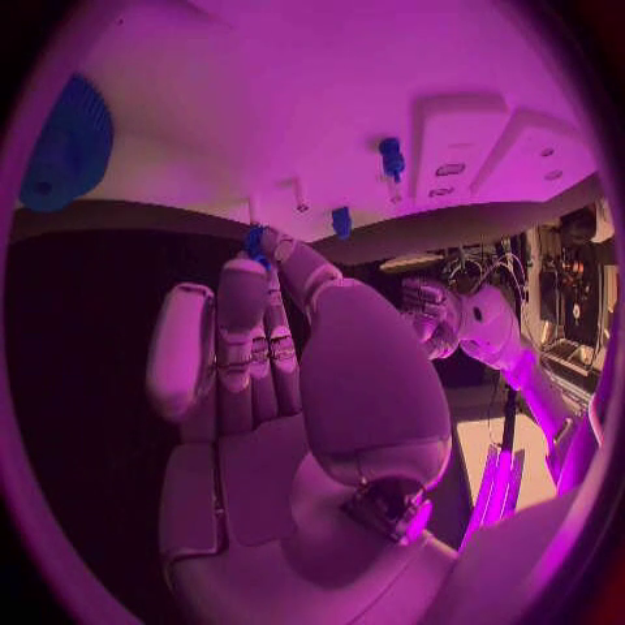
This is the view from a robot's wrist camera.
The spot at (185, 202) or the spot at (435, 194), farther from camera? Answer in JSON. -> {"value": "spot at (435, 194)"}
The spot at (376, 167) or the spot at (166, 185), farther from camera? Answer in JSON. -> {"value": "spot at (376, 167)"}
The spot at (354, 154) or the spot at (344, 216), farther from camera? Answer in JSON. -> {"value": "spot at (344, 216)"}
Looking at this photo, what's the depth of the spot at (296, 222)? Measure in centimetres. Answer in JSON. -> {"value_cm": 18.9}
